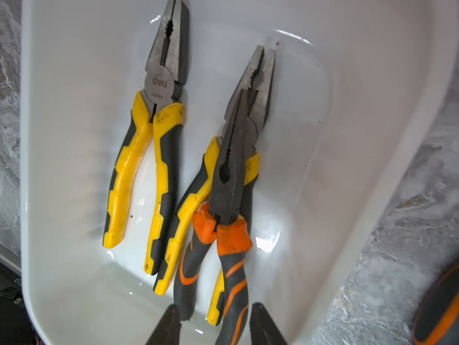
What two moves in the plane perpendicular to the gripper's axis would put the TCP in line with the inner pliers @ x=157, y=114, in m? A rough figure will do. left by 0.04 metres; up by 0.07 metres
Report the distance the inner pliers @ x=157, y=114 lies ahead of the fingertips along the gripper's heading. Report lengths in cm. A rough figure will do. around 8 centimetres
